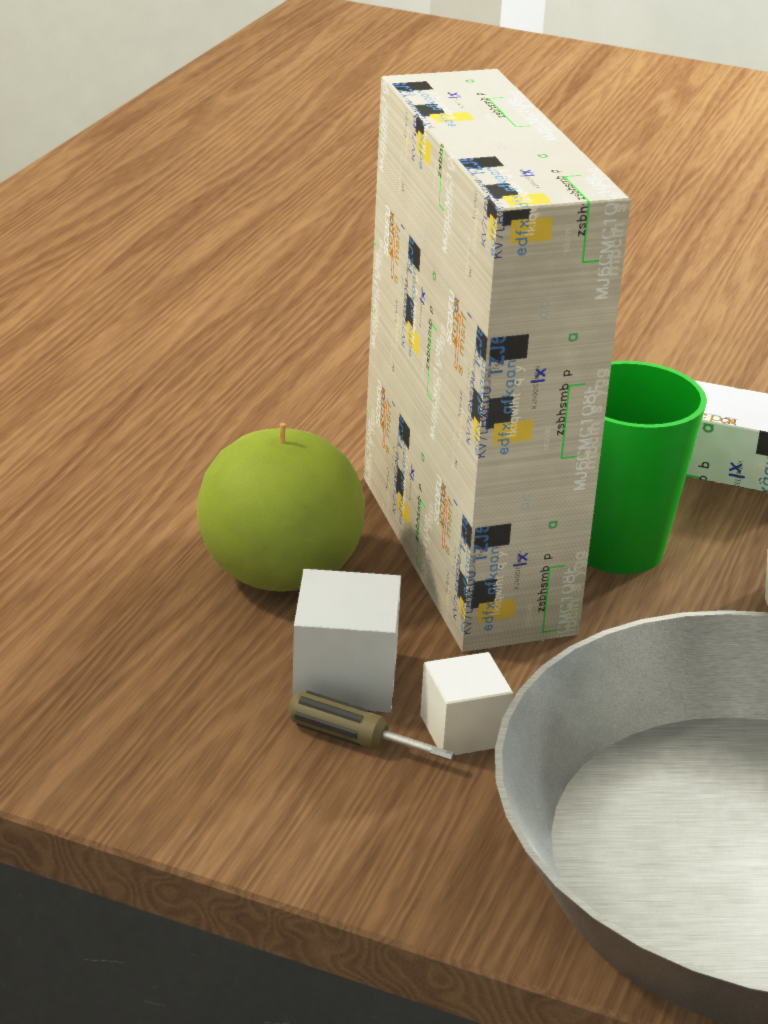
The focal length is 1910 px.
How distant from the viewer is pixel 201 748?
0.848m

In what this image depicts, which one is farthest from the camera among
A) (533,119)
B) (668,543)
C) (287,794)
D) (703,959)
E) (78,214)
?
(78,214)

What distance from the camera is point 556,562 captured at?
35.57 inches

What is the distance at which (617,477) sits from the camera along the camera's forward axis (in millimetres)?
943

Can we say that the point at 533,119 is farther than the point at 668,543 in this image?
No

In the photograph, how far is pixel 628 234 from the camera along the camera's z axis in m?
1.345

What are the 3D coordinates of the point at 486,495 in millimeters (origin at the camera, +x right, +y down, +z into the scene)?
(47, -8, 870)

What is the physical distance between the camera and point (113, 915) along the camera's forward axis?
1872 mm

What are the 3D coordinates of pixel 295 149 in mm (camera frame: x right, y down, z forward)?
(-67, -276, 1454)

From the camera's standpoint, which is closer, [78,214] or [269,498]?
[269,498]

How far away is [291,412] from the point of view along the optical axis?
110.8 centimetres

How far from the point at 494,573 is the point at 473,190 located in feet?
0.604

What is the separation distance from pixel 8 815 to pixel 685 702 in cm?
30.7

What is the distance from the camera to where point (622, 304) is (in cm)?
124.9

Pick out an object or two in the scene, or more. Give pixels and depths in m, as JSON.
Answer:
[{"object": "block", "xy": [464, 702], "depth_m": 0.835}]

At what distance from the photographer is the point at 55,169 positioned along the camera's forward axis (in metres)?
1.400

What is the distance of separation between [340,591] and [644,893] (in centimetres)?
20.0

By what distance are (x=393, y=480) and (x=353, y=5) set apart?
89.1 cm
